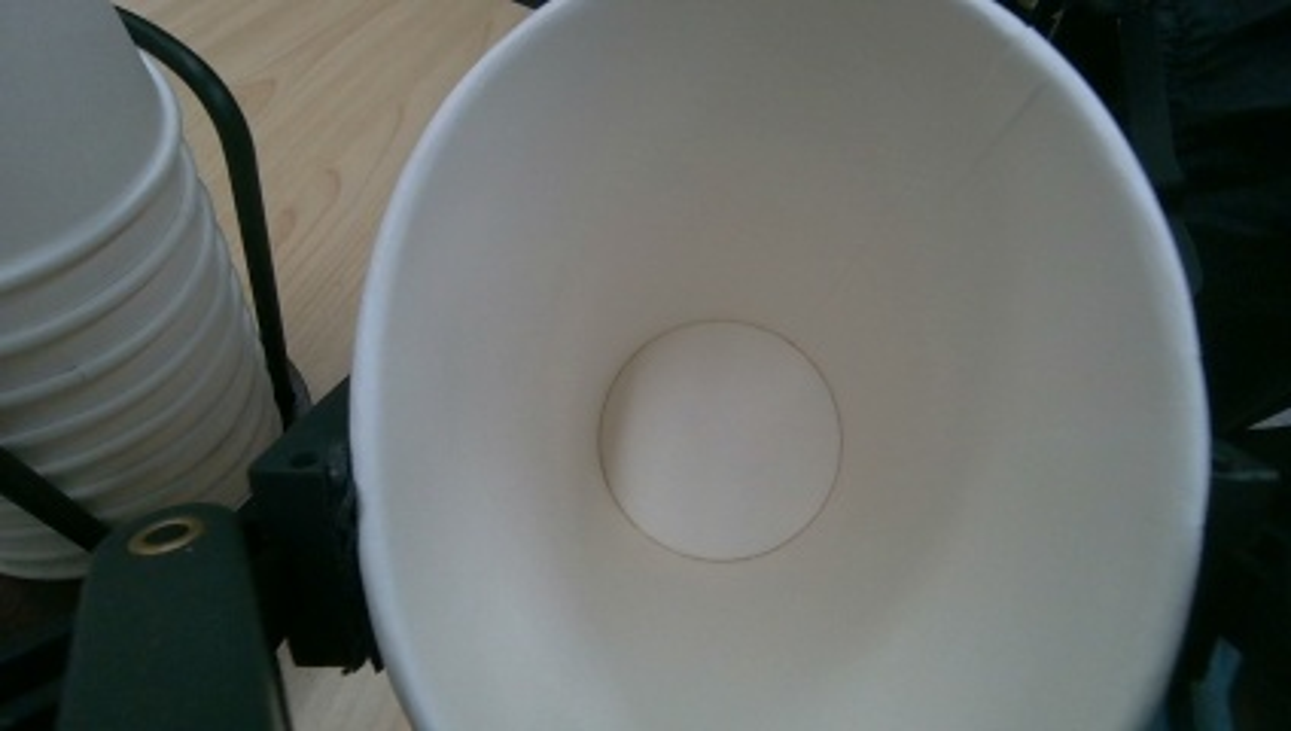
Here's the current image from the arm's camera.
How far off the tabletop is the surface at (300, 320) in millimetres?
About 0 millimeters
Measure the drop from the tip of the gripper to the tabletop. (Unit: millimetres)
About 139 millimeters
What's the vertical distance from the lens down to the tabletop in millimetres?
About 224 millimeters
